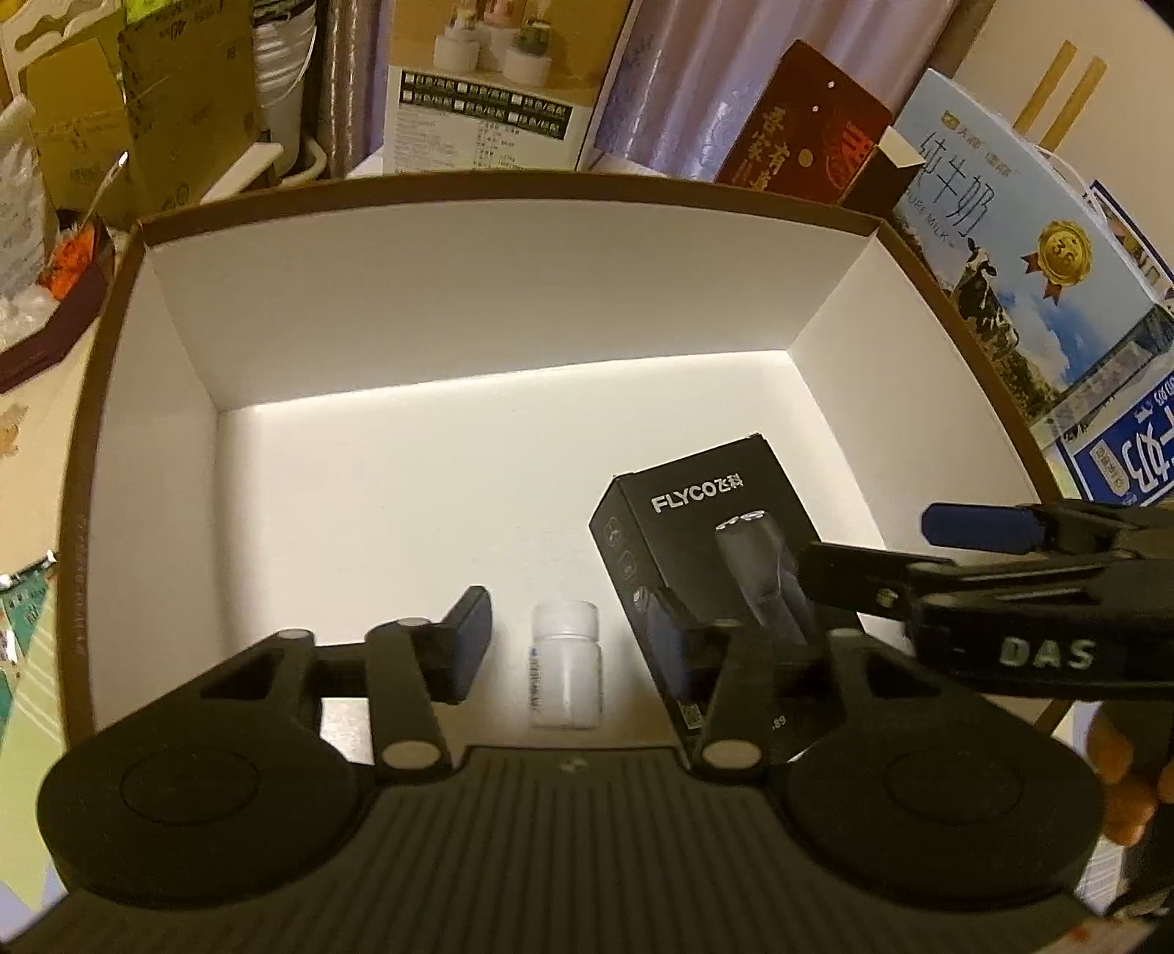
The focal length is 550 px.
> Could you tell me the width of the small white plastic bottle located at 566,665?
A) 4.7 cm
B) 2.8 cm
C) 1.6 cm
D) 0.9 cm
B
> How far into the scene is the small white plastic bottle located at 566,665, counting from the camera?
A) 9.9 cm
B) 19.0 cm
B
